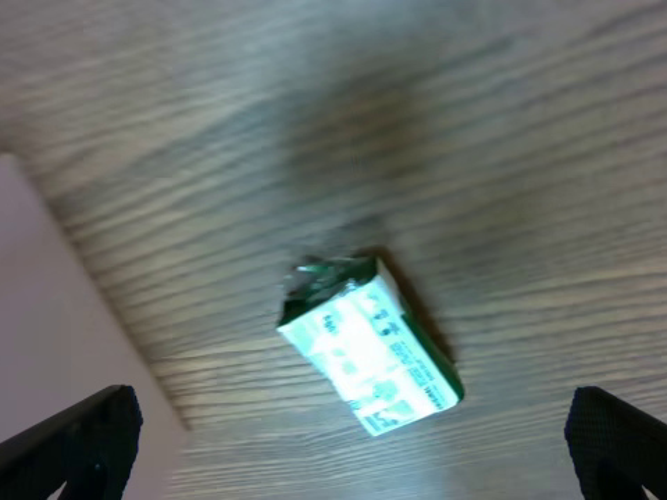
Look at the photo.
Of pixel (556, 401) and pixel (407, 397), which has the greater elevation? pixel (407, 397)
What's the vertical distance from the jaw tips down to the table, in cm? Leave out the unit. 13.5
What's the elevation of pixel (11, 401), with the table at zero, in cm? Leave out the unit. 7.8
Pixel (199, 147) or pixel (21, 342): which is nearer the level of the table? pixel (199, 147)
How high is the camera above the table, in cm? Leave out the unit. 20.8
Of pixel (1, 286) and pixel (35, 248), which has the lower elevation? pixel (35, 248)
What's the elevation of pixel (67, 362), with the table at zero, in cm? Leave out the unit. 4.7
